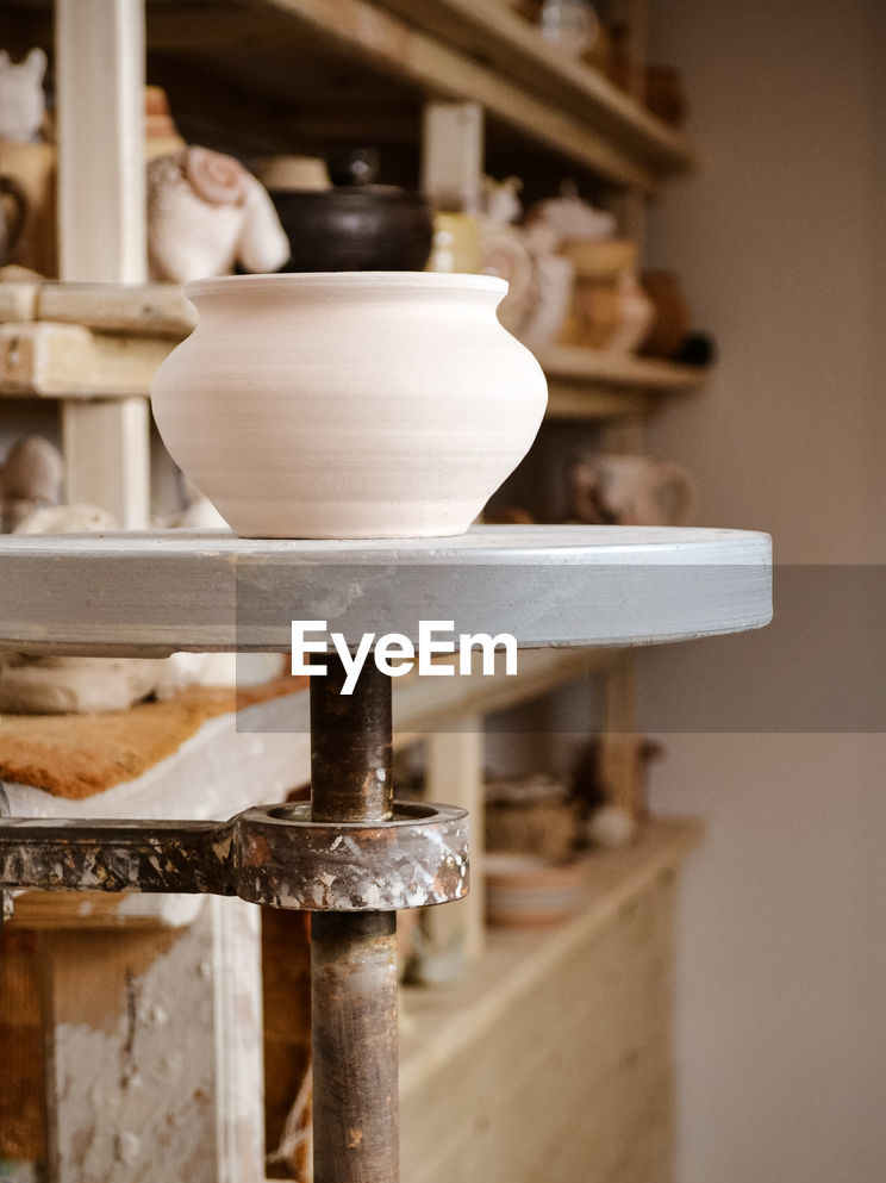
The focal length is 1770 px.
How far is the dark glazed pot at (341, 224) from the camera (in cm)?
161.7
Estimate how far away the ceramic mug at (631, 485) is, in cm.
292.6
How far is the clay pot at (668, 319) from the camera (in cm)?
313.1
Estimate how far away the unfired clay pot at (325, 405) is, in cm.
79.9
